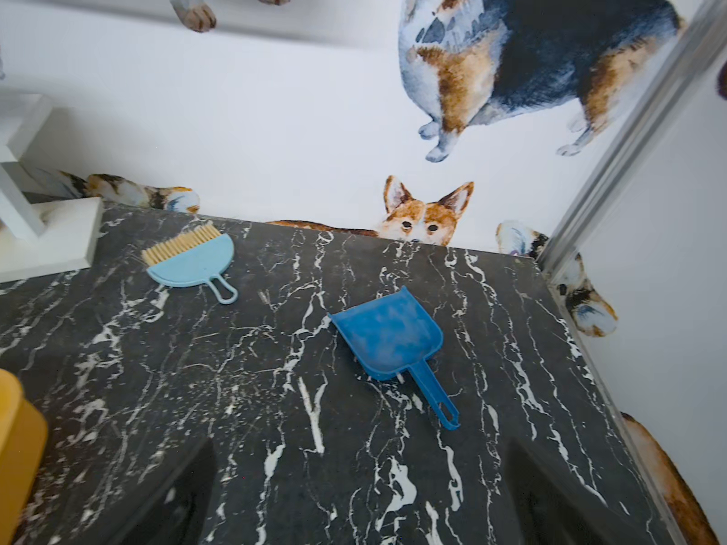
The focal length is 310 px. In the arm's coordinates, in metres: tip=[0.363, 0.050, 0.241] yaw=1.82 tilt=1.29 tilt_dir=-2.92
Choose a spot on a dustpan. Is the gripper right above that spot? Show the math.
Dustpan: pixel (390, 334)
Going straight down, the gripper lands: below the image
Offset right in the image ≈ 0.057 m
Offset up in the image ≈ 0.207 m
Image right, in the arm's axes = (cos(yaw), sin(yaw)) = (cos(1.82), sin(1.82)) = (-0.247, 0.969)
Image up, in the arm's axes = (-sin(yaw), cos(yaw)) = (-0.969, -0.247)
Move = offset right × image right + offset up × image up = 0.057 × (-0.247, 0.969) + 0.207 × (-0.969, -0.247) = (-0.215, 0.004) m
Target = tip + move = (0.363, 0.050) + (-0.215, 0.004) = (0.148, 0.054) m
Distance to move = √((-0.215)² + 0.004²) = 0.215 m
Lined up (within 0.02 m)? 0.215 ≥ 0.02, so no
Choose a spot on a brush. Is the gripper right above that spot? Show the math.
Brush: pixel (192, 265)
Going straight down, the gripper lands: below the image
Offset right in the image ≈ -0.231 m
Offset up in the image ≈ 0.301 m
Image right, in the arm's axes = (cos(yaw), sin(yaw)) = (cos(1.82), sin(1.82)) = (-0.247, 0.969)
Image up, in the arm's axes = (-sin(yaw), cos(yaw)) = (-0.969, -0.247)
Move = offset right × image right + offset up × image up = -0.231 × (-0.247, 0.969) + 0.301 × (-0.969, -0.247) = (-0.235, -0.298) m
Target = tip + move = (0.363, 0.050) + (-0.235, -0.298) = (0.128, -0.248) m
Distance to move = √((-0.235)² + (-0.298)²) = 0.380 m
Lined up (within 0.02 m)? 0.380 ≥ 0.02, so no
